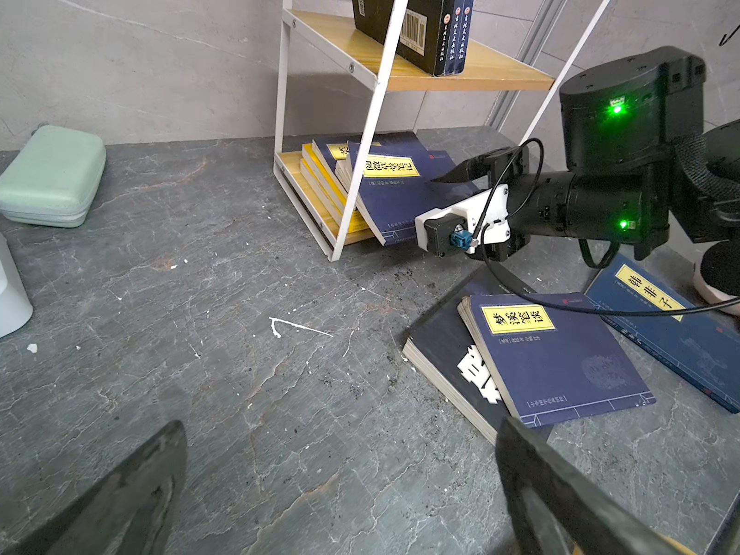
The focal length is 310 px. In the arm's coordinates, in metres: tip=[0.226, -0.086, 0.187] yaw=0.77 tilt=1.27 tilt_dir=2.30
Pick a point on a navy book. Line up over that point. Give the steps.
Navy book: pixel (563, 373)
Where the gripper would land: (301, 538)
Gap right in the image ~ 0.267 m
Gap up in the image ~ 0.128 m
Image right, in the arm's axes = (cos(yaw), sin(yaw)) = (cos(0.77), sin(0.77)) = (0.718, 0.696)
Image up, in the arm's axes = (-sin(yaw), cos(yaw)) = (-0.696, 0.718)
Move = gap right * image right + gap up * image up = 0.267 * (0.718, 0.696) + 0.128 * (-0.696, 0.718) = (0.103, 0.278) m
Target = tip + move = (0.226, -0.086) + (0.103, 0.278) = (0.329, 0.192) m
Length of the move = sqrt(0.103**2 + 0.278**2) = 0.296 m
Lined up before the move (within 0.02 m)? 0.296 >= 0.02, so no
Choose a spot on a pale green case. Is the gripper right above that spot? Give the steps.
Pale green case: pixel (45, 188)
Where the gripper would land: (301, 538)
Gap right in the image ~ -0.300 m
Gap up in the image ~ 0.262 m
Image right, in the arm's axes = (cos(yaw), sin(yaw)) = (cos(0.77), sin(0.77)) = (0.718, 0.696)
Image up, in the arm's axes = (-sin(yaw), cos(yaw)) = (-0.696, 0.718)
Move = gap right * image right + gap up * image up = -0.300 * (0.718, 0.696) + 0.262 * (-0.696, 0.718) = (-0.398, -0.021) m
Target = tip + move = (0.226, -0.086) + (-0.398, -0.021) = (-0.172, -0.107) m
Length of the move = sqrt((-0.398)**2 + (-0.021)**2) = 0.399 m
Lined up (within 0.02 m)? 0.399 >= 0.02, so no
